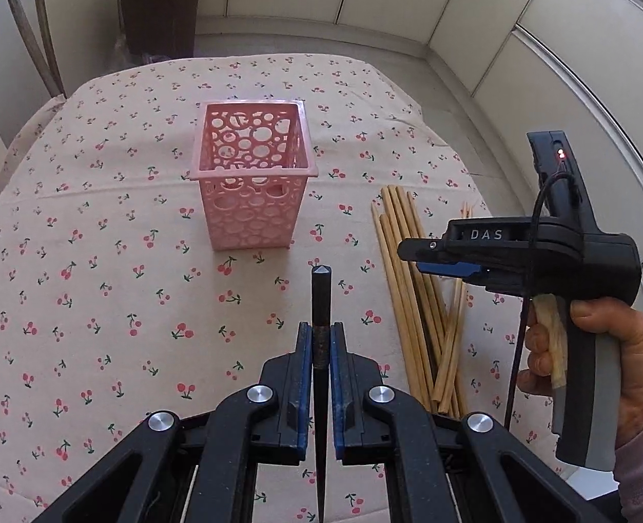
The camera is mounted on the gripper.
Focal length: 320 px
Give the depth of the point at (361, 41) relative to the camera. (Unit: cm) Answer: 102.3
Assess if the point at (133, 331) is at a larger distance from the camera than the point at (503, 137). Answer yes or no. Answer: No
If I'm looking through this camera, how far away is the point at (504, 24), in cm? Answer: 64.1
Give me the depth of the point at (103, 95). (Unit: cm) Answer: 31.7
What is the direct line distance between the point at (103, 95) and the point at (510, 361), in cm? Answer: 59.5
What distance separates the point at (498, 303) from the camera, in cm? Answer: 29.4
Estimate the distance that separates the point at (498, 303) and the point at (503, 137). (Unit: cm) Answer: 74.4
